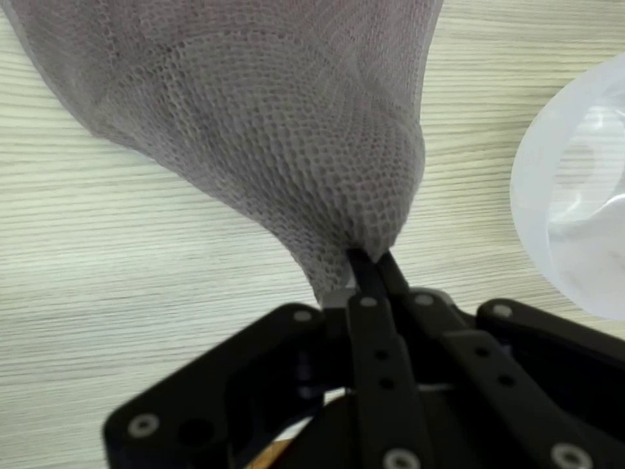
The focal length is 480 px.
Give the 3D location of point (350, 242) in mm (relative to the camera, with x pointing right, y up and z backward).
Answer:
(13, -3, -162)

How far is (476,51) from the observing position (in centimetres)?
36.5

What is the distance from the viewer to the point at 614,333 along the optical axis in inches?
19.80

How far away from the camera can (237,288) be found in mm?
375

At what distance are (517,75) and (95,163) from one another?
324mm

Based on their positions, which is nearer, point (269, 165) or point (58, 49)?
point (269, 165)

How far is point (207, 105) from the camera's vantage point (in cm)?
17.5

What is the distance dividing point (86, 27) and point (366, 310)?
0.237 m

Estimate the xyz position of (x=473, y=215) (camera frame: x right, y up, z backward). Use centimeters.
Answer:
(13.6, 1.6, -41.2)

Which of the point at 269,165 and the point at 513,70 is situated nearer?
the point at 269,165

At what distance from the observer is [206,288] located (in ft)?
1.207

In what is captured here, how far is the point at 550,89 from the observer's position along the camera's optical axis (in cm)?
39.3

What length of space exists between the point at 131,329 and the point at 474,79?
328 millimetres

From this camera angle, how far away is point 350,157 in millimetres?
163

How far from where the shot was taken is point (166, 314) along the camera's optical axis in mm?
366

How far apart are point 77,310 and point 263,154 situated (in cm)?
25.5

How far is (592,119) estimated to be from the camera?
1.331 ft

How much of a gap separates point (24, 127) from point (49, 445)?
254 millimetres

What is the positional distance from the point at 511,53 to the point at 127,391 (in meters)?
0.403

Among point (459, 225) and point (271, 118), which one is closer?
point (271, 118)

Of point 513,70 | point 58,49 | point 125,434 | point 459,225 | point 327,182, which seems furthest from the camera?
point 459,225

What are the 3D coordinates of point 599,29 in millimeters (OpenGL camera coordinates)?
(225, 161, -387)

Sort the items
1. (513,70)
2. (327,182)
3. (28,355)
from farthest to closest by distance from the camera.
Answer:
(513,70) → (28,355) → (327,182)
